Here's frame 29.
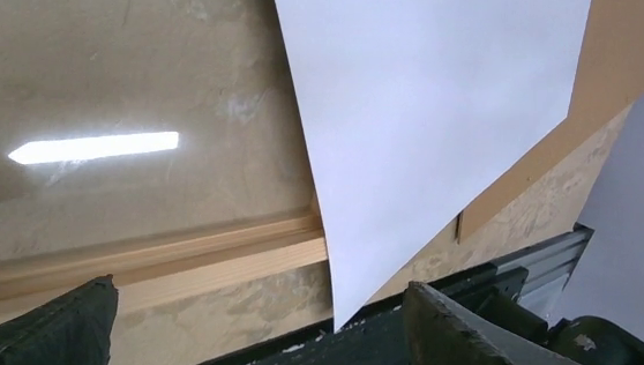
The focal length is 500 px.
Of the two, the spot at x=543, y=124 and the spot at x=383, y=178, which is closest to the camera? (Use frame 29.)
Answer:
The spot at x=383, y=178
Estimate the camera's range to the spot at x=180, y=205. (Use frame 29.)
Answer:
207 mm
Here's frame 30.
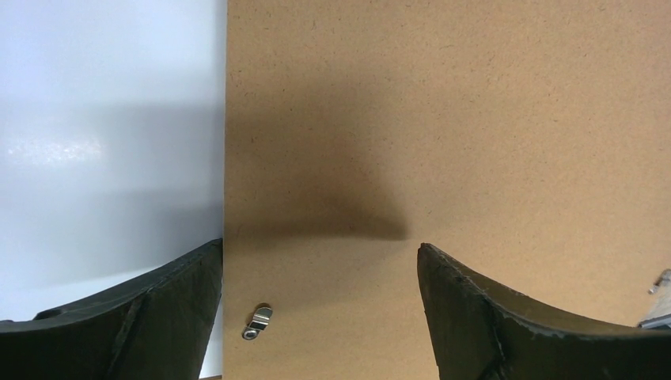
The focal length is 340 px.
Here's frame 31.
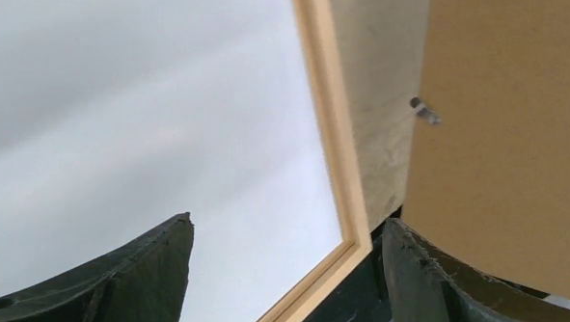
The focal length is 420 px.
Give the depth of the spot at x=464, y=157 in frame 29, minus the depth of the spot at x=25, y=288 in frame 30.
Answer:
216 mm
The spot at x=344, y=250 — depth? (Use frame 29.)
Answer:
286 mm
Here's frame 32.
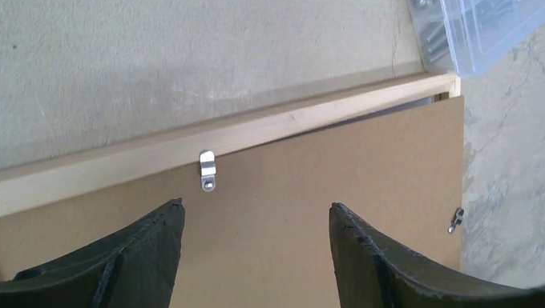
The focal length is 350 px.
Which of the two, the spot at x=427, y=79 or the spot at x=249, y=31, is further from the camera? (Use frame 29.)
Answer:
The spot at x=427, y=79
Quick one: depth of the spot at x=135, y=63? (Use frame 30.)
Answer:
111 mm
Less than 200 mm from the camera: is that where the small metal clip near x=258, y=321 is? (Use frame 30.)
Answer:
Yes
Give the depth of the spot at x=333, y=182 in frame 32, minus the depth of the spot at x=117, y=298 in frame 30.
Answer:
147 mm
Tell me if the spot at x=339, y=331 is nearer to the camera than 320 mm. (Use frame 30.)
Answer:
Yes
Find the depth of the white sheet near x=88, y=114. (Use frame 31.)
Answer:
206 mm
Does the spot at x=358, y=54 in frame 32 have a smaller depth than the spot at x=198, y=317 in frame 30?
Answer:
No
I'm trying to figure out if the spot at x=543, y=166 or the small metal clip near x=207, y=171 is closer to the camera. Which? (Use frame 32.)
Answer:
The small metal clip near x=207, y=171
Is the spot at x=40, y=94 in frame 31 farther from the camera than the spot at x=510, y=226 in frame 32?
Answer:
No
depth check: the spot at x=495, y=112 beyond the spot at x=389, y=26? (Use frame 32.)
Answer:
Yes
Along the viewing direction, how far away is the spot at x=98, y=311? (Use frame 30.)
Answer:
73 mm
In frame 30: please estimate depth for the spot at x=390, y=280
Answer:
173 mm
